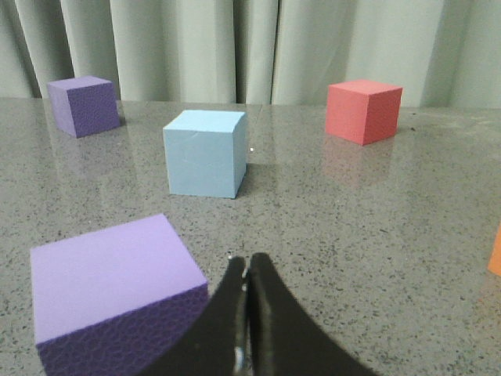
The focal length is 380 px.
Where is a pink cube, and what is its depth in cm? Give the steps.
Pixel: (362, 106)
Opposite edges: (327, 106), (397, 117)
Span in pixels = √((397 − 327)² + (117 − 106)²) = 71 px
Physical span ≈ 8.3 cm
Distance = focal length × physical span ÷ span in pixels = 380 × 8.3 ÷ 71 = 44.4 cm
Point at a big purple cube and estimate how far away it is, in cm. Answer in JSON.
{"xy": [120, 290], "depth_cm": 14.6}
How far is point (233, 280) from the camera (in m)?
0.097
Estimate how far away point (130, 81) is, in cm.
64.3
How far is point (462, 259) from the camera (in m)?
0.258
